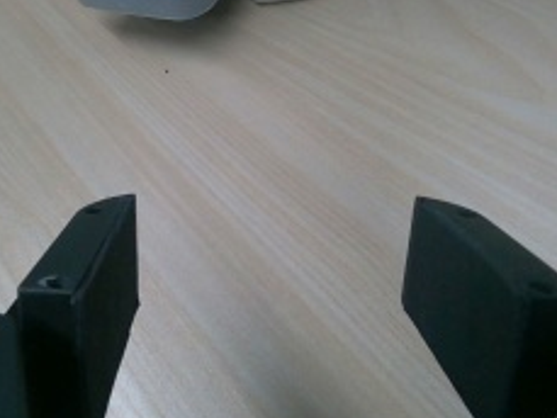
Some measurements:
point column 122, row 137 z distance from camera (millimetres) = 197
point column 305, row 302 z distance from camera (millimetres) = 155
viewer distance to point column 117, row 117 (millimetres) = 202
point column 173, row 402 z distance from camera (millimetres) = 145
